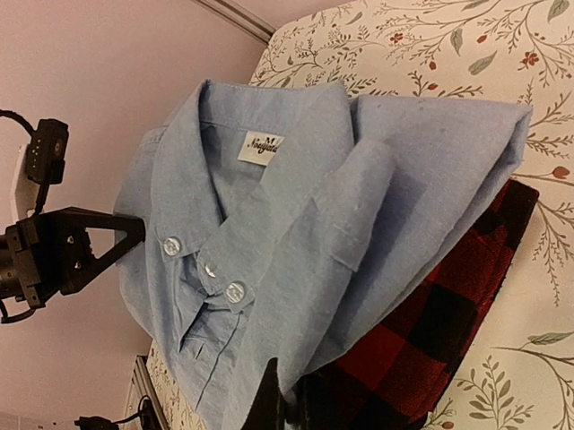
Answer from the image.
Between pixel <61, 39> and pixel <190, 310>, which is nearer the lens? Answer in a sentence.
Pixel <190, 310> is closer.
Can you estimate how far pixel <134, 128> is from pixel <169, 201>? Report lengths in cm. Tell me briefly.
Just about 35 cm.
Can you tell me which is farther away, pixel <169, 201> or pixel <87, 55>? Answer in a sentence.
The farther one is pixel <87, 55>.
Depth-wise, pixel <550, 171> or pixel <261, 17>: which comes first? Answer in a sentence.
Pixel <550, 171> is closest.
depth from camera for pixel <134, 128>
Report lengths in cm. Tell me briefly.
Approximately 46 cm.
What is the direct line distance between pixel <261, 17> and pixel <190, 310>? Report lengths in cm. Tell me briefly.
Straight line: 52 cm.
